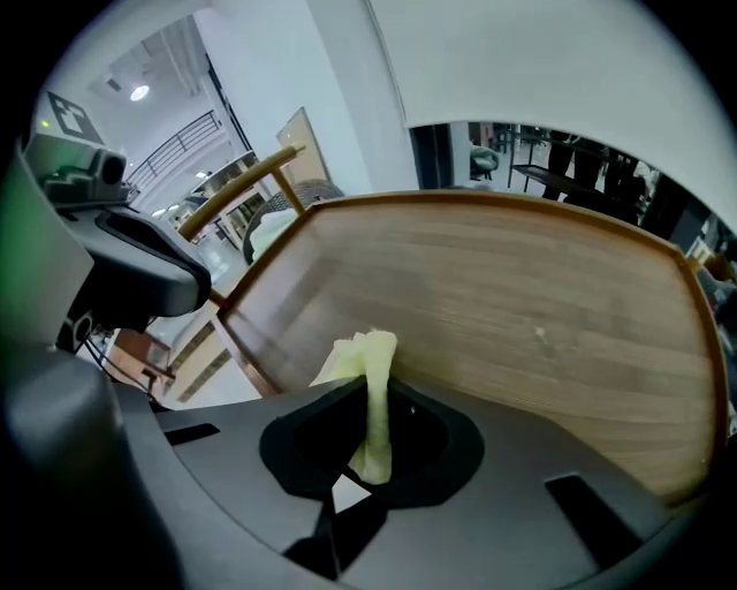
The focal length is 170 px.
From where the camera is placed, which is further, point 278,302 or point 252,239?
point 252,239

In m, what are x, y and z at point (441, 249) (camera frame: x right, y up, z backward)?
(0.065, 0.043, -0.165)

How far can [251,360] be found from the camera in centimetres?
15.6

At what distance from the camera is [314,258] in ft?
0.74

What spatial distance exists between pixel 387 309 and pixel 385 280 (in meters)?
0.03

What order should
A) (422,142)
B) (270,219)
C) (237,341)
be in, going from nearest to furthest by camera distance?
(237,341) → (422,142) → (270,219)

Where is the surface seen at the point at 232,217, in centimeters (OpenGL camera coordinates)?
(-172.3, 89.8, -162.6)

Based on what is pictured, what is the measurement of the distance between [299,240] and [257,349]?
0.619ft

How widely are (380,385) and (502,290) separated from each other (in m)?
0.12

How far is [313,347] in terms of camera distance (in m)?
0.14

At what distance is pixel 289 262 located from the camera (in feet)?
0.80

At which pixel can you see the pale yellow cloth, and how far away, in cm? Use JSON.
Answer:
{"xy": [372, 350], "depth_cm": 10.7}

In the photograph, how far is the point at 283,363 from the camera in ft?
0.47

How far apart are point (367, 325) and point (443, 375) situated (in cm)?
7.0

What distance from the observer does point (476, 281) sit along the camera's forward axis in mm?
133

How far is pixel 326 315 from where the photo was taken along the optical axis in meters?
0.16

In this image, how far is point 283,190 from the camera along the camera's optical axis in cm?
27.8
